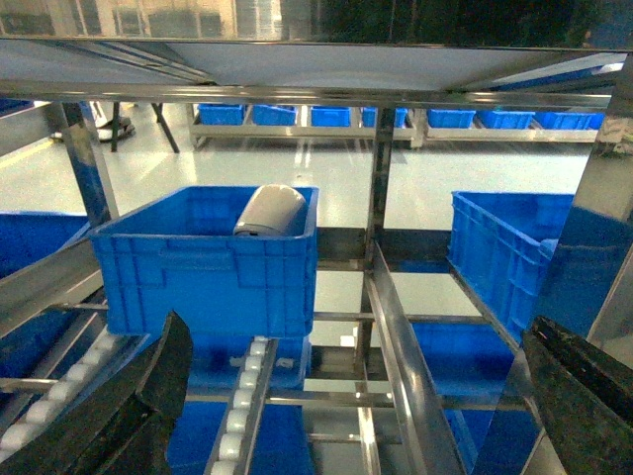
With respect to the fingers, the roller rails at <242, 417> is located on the left.
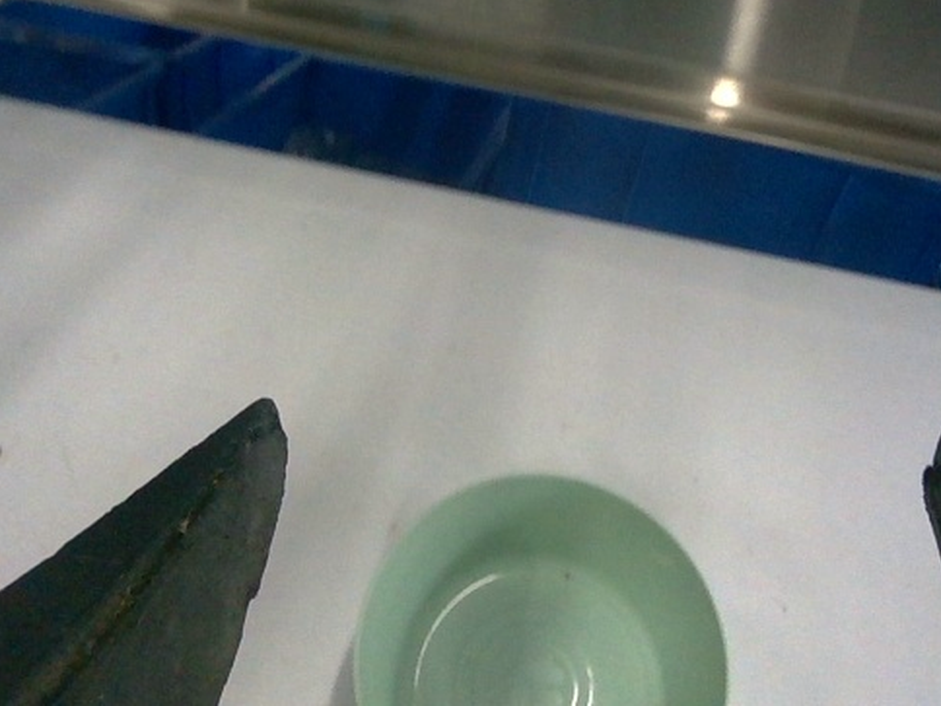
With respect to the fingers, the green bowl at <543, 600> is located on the left.
